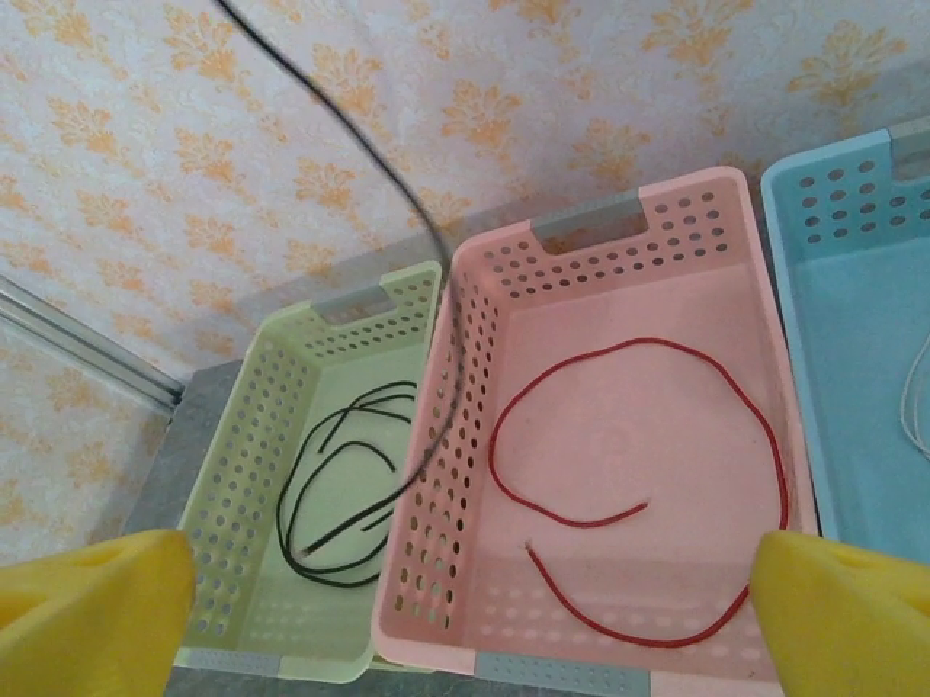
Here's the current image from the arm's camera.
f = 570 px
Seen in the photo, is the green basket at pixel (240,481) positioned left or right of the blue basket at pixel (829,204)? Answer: Left
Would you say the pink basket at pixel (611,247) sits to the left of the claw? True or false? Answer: False
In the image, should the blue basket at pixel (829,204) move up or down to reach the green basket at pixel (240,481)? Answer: Down
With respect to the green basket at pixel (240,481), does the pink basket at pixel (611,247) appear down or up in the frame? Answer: Up
